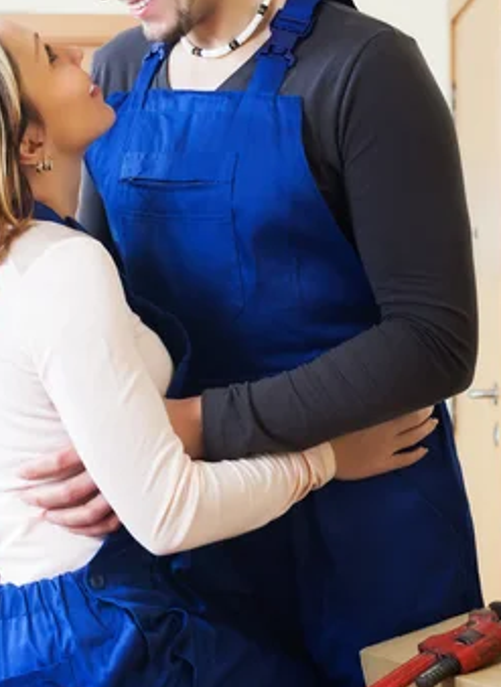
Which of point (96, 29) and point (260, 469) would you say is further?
point (96, 29)

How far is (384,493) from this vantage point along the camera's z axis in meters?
1.64

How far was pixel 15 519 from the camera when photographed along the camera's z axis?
4.65 ft

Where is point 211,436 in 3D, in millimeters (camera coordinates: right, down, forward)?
(-36, 87, 1461)

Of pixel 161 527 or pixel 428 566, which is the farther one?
pixel 428 566

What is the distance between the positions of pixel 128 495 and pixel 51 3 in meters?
3.89

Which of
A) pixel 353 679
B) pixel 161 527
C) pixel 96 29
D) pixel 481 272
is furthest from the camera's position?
pixel 96 29

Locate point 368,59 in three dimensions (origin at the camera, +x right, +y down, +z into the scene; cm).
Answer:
(12, -28, 154)

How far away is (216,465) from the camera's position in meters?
1.39

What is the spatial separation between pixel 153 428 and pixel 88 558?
0.16 metres

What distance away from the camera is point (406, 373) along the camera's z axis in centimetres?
150

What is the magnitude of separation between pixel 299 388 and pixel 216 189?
0.26 m

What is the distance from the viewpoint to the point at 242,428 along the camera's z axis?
4.76 feet

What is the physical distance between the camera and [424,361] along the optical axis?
4.93 ft

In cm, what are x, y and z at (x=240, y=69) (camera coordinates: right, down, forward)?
(-1, -29, 167)

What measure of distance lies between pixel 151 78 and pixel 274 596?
1.96ft

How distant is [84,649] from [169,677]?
0.27ft

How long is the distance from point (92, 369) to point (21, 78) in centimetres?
33

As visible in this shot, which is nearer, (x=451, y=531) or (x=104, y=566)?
(x=104, y=566)

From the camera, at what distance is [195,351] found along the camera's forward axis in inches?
64.5

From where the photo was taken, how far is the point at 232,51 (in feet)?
5.57

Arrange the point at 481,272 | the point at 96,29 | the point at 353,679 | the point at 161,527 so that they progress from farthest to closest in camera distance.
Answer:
the point at 96,29
the point at 481,272
the point at 353,679
the point at 161,527

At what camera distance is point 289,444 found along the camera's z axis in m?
1.46
